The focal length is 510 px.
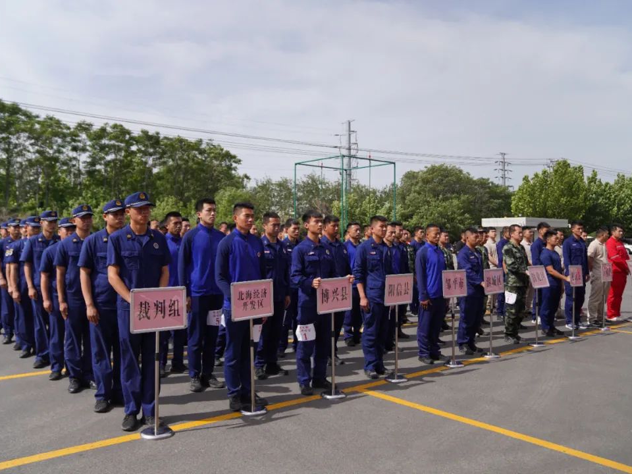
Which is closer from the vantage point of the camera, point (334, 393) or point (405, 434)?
point (405, 434)

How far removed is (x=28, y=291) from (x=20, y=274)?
3.34ft

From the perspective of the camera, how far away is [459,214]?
48535mm

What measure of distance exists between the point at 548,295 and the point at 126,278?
7.86m

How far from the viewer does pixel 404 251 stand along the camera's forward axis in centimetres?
943

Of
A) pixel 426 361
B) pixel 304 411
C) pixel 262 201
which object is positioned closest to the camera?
pixel 304 411

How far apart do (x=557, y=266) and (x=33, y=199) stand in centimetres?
4768

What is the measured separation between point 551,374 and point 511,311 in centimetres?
226

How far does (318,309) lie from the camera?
5.74 m

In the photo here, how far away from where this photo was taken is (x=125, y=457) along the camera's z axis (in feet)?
13.9

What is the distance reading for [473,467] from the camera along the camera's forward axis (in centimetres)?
400

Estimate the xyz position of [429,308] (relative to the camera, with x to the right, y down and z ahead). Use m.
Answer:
(1.69, 1.06, 7.50)

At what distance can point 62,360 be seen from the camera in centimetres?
669

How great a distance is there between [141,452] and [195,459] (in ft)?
1.69

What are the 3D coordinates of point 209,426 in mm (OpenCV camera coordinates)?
(-1037, 1842, 4909)

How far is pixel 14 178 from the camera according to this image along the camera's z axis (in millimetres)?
44801

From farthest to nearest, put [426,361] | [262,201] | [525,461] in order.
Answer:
[262,201], [426,361], [525,461]

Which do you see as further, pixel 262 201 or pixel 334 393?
pixel 262 201

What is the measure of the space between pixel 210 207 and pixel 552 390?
482 cm

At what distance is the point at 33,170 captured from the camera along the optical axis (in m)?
45.4

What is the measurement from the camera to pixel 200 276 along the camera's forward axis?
6.28m

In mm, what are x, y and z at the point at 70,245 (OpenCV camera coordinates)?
(-2970, 107, 6125)

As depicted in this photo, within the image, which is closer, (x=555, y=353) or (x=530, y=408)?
(x=530, y=408)
